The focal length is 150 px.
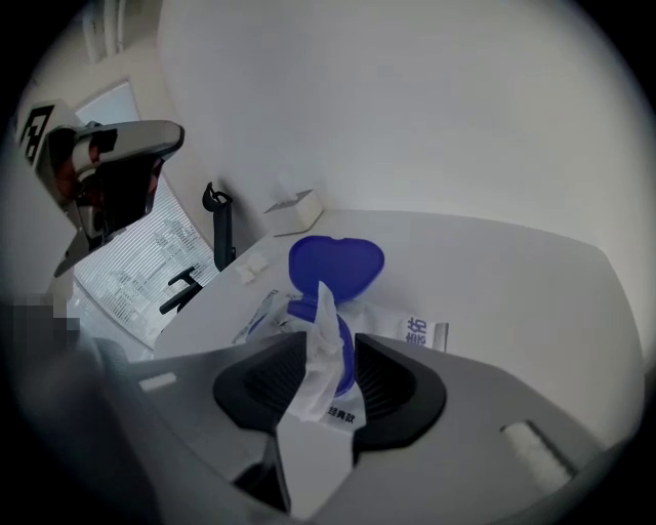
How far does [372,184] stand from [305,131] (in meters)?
0.197

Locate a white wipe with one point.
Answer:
(320, 354)

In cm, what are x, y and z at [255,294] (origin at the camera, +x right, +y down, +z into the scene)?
(-13.3, 6.3, 25.1)

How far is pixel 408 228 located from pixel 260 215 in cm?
68.6

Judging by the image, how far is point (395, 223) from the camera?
275 millimetres

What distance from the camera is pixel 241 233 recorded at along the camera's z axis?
102.8cm

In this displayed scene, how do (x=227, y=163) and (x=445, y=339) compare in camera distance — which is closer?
(x=445, y=339)

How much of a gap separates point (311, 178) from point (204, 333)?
16.61 inches

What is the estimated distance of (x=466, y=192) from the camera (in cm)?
19.3

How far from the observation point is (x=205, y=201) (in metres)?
0.770

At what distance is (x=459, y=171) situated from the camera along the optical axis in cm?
18.1

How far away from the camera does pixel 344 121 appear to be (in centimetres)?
23.4

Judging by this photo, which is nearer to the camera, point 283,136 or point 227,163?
point 283,136

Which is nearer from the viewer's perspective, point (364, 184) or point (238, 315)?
point (238, 315)

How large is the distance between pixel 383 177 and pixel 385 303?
0.236 m

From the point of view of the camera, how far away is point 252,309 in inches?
8.96

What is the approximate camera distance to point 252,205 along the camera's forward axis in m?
0.697

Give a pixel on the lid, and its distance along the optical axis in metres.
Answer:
[337,266], 0.161 metres

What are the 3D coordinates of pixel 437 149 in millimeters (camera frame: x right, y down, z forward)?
(163, -170, 182)
